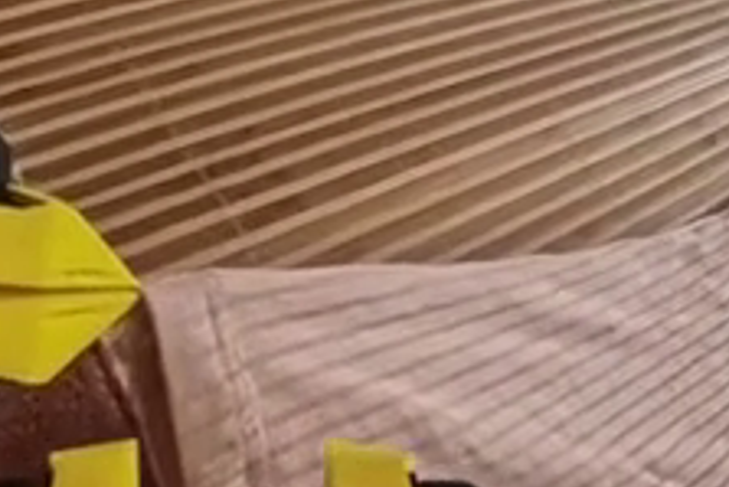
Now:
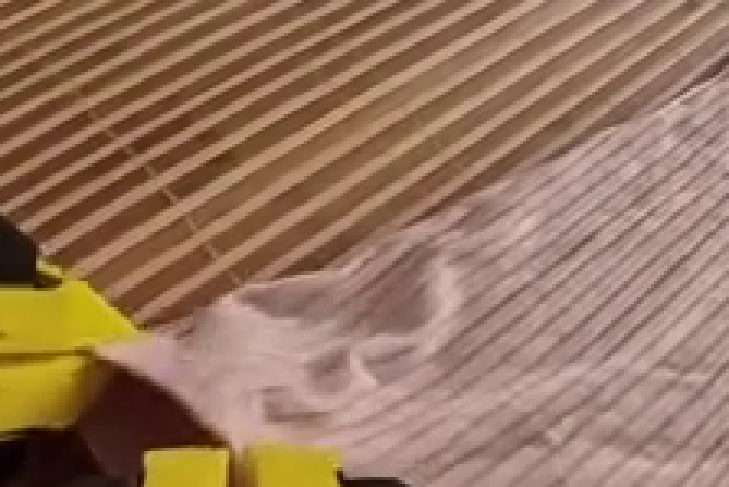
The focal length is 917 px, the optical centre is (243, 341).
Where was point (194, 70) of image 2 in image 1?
[269, 106]
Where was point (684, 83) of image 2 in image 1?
[696, 212]
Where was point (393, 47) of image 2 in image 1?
[451, 125]
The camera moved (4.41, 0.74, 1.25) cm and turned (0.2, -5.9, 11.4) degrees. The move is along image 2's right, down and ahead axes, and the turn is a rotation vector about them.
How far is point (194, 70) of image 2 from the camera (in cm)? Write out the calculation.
Match in image 1: (269, 106)
Lens distortion: small
With the camera's turn undone = (269, 106) rotated by (-0.2, 5.9, -11.4) degrees = (316, 98)
Disparity in x = 316 - 194 = 122 px
Pixels from centre = 316 - 243 = 73 px
Depth = (focal length × move right - pixels from centre × move ahead) / disparity = (917 × 4.41 - 73 × 1.25) / 122 = (4043.97 - 91.25) / 122 = 3952.72 / 122 = 32.4 cm
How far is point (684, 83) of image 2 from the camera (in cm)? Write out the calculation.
Match in image 1: (696, 212)
Lens distortion: too large to triangulate
Depth ≈ 34.6 cm
